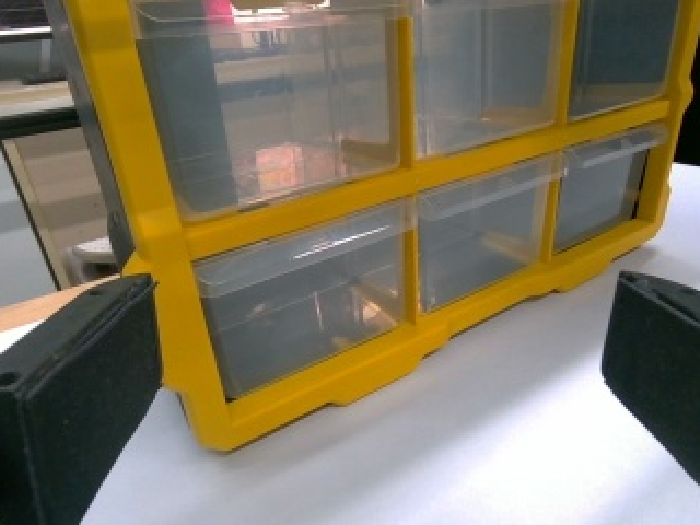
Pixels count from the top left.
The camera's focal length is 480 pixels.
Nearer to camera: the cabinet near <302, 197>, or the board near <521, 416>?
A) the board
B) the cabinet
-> B)
